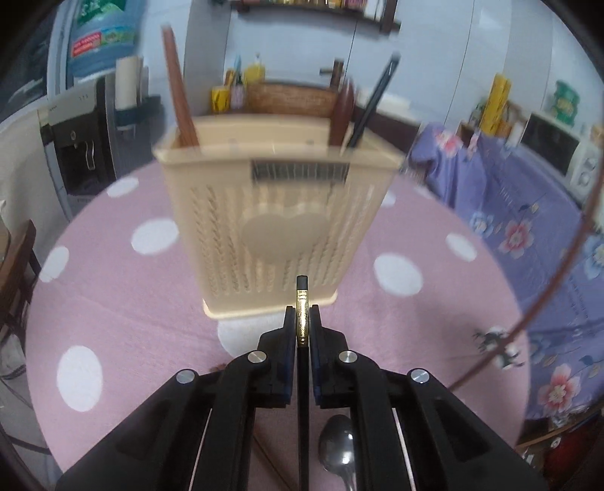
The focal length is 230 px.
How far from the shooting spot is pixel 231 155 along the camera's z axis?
0.319 ft

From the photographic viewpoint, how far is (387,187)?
0.138 metres

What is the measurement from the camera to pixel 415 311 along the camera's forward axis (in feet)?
0.782

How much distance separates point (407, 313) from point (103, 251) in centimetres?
38.9

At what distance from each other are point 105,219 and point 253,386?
367 millimetres

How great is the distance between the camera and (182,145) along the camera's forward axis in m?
0.125

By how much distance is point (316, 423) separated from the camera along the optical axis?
146mm

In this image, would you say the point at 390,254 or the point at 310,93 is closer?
the point at 390,254

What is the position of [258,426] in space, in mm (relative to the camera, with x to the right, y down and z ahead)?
(-33, 132, 138)

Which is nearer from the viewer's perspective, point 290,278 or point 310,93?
point 290,278

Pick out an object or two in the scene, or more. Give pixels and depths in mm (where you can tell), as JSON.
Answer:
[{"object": "gold band", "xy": [301, 314]}, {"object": "black chopstick", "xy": [374, 102], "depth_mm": 153}, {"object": "metal spoon", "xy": [338, 450], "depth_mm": 114}, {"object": "beige slotted utensil holder", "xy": [279, 212], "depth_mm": 130}]

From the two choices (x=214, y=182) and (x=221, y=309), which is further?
(x=221, y=309)

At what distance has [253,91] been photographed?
0.635m

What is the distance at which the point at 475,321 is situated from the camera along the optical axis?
23.7 centimetres

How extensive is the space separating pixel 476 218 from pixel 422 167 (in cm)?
36.5

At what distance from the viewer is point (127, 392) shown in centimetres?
12.7

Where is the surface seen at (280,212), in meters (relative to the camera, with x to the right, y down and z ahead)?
(-0.013, -0.023, 0.131)

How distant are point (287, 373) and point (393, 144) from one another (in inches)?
30.05
